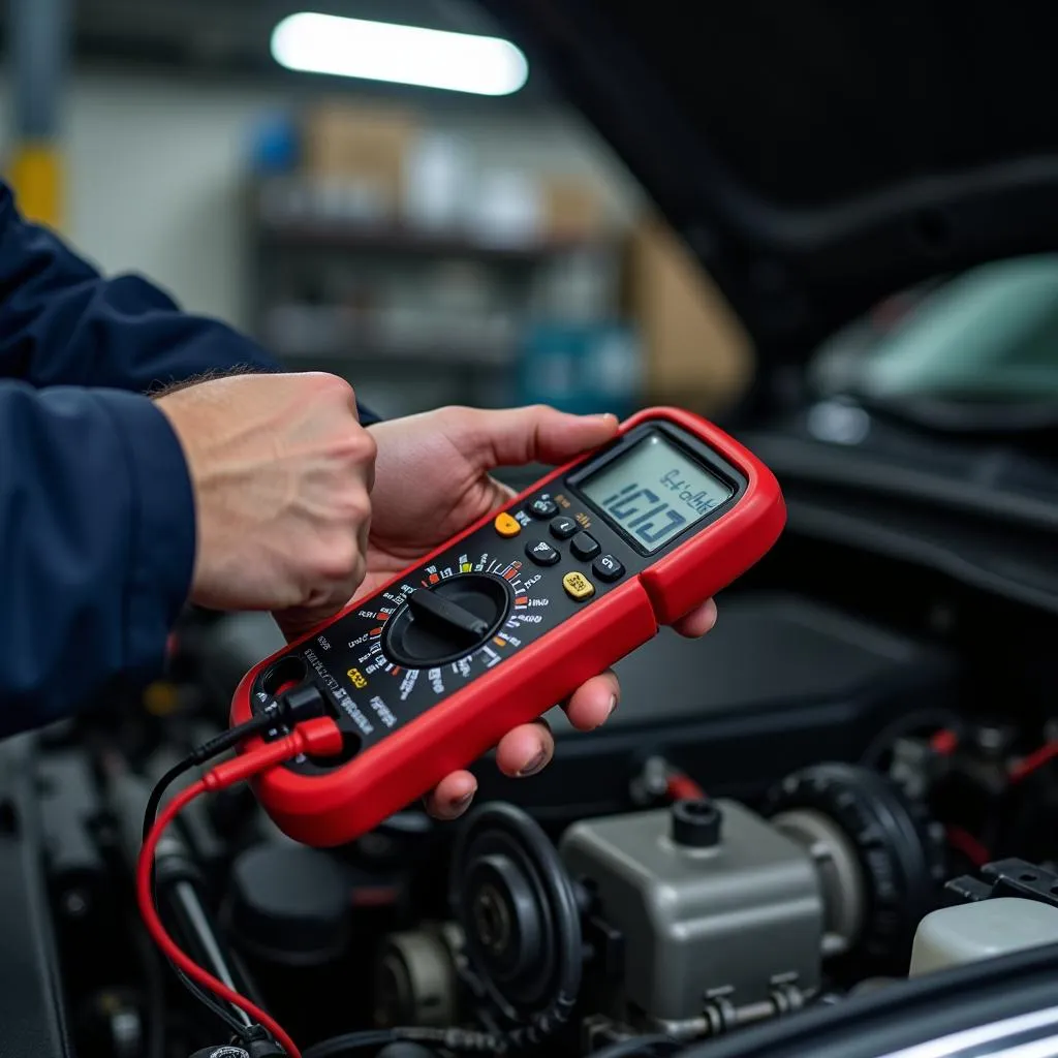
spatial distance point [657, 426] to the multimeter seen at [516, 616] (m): 0.10
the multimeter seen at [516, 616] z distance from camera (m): 0.54
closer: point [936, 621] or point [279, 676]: point [279, 676]
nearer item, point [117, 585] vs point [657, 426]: point [117, 585]
